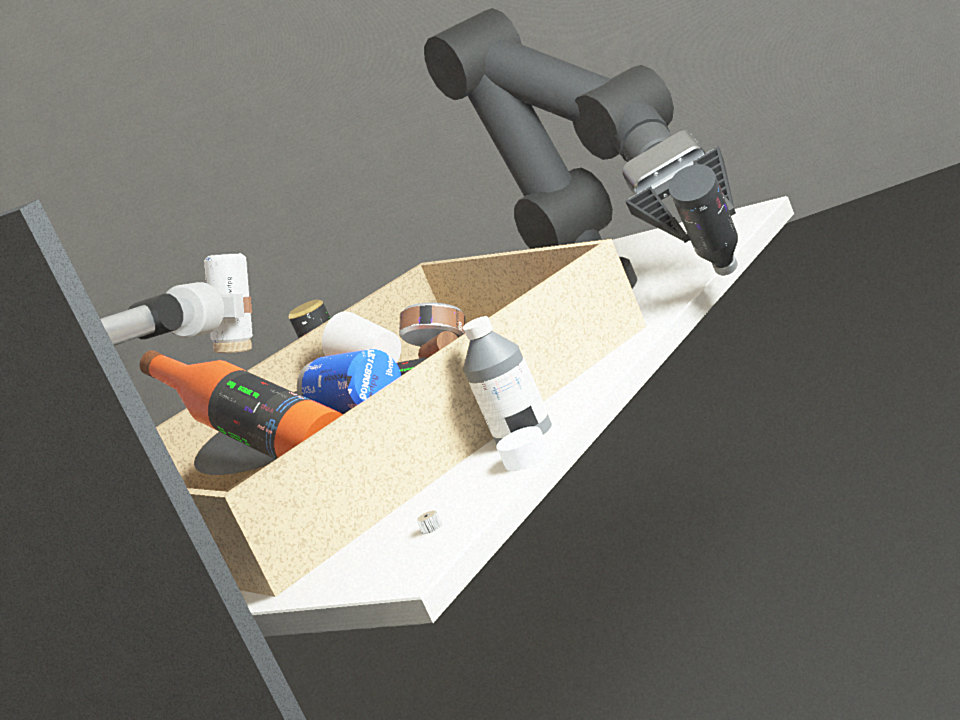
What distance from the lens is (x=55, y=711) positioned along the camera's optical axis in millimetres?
1454

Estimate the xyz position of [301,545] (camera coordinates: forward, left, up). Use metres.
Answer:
(1.631, 0.186, -0.193)

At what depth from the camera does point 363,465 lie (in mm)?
1679

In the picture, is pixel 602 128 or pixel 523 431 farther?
pixel 602 128

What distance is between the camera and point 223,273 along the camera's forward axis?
2.286 metres

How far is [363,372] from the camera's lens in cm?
174.8

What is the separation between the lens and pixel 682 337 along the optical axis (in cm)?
192.5

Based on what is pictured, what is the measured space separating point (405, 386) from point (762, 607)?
52.17 inches

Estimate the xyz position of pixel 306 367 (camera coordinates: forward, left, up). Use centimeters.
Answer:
(184.3, 20.4, -0.9)

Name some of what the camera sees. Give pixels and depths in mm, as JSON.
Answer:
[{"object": "can", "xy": [429, 322], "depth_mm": 1977}]

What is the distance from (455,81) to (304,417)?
1.948ft

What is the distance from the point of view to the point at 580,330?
1.870m

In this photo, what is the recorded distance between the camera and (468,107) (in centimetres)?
505.8

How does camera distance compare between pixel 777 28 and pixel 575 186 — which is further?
pixel 777 28

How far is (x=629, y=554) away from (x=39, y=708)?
6.321 ft

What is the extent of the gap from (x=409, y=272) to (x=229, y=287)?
0.283 meters

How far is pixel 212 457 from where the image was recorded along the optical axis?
1872 millimetres
